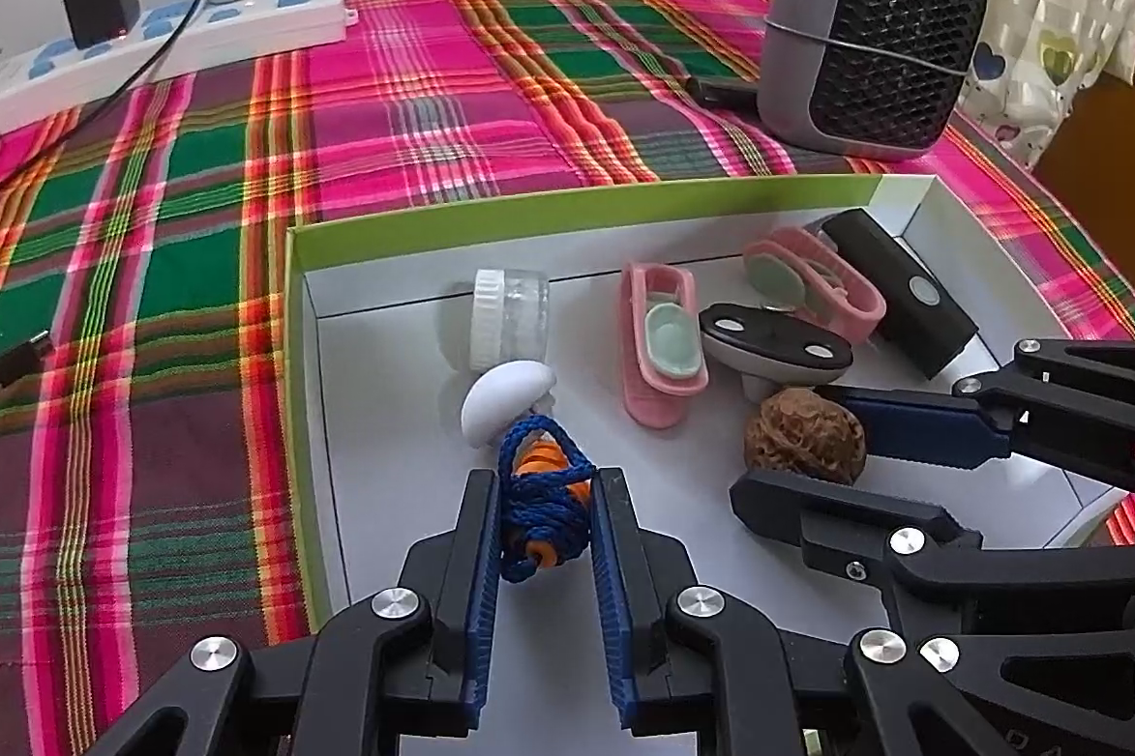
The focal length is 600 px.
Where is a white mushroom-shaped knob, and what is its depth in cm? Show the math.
Pixel: (504, 400)
Edge pixels: (461, 429), (547, 365)
Size in pixels = √((547 - 461)² + (429 - 365)²) = 107 px
Actual size ≈ 2.4 cm
Depth = focal length · actual size / size in pixels = 600 · 2.4 / 107 = 13.5 cm
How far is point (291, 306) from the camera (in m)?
0.13
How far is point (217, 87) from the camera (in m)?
0.26
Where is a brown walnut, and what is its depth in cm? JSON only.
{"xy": [803, 447], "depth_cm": 13.2}
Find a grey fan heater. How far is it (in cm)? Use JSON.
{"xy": [874, 36], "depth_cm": 20.9}
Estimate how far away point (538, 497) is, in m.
0.12
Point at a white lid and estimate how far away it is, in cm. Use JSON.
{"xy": [509, 316], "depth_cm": 14.2}
